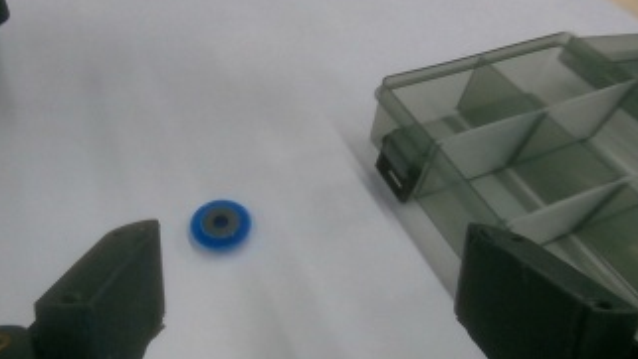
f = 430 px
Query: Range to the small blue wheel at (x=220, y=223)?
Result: 21.0 cm
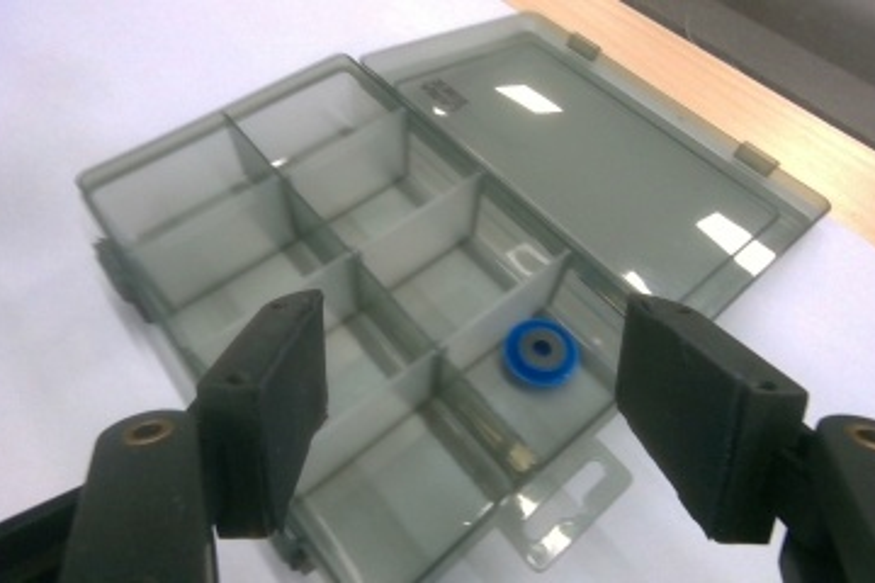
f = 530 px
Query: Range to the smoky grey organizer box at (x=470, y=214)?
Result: 22.7 cm
